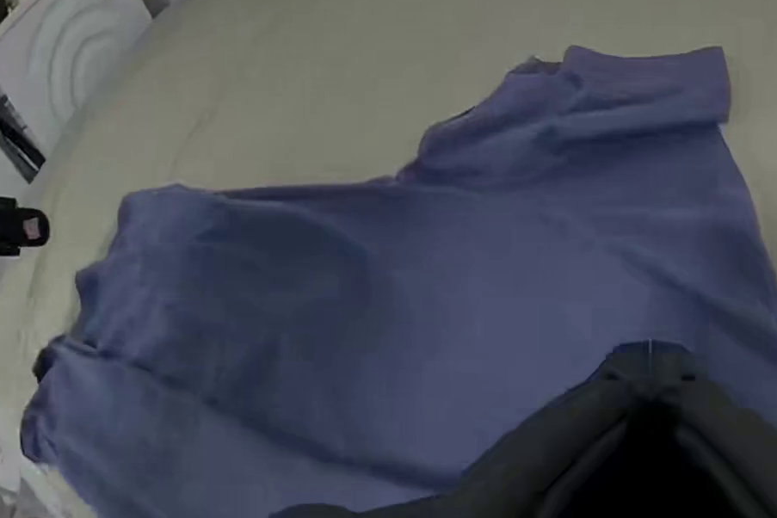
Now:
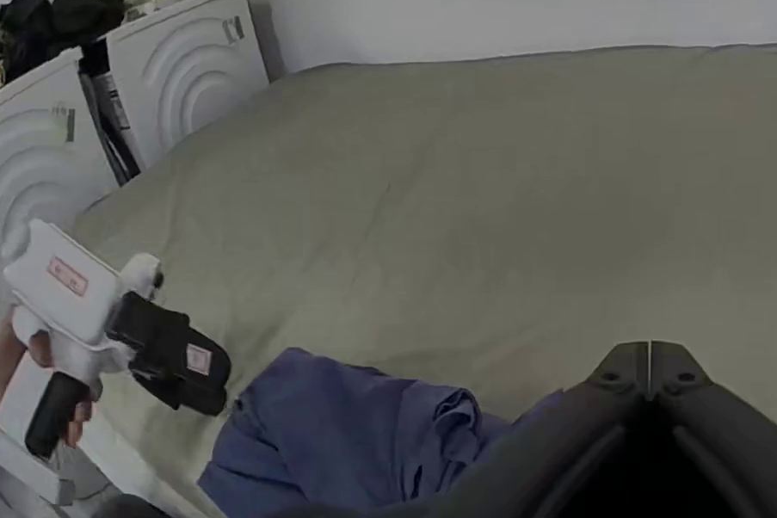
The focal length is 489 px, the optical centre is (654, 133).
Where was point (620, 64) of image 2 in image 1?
out of view
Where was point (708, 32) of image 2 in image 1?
out of view
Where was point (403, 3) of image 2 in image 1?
out of view
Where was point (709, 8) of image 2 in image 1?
out of view
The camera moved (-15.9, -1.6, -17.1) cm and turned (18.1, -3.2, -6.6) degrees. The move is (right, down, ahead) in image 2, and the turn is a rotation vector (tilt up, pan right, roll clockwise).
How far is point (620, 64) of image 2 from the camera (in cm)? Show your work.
Match in image 1: out of view, so can't triangulate
Depth ≈ 107.0 cm
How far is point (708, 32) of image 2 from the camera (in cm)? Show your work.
Match in image 1: out of view, so can't triangulate
Depth ≈ 123.7 cm
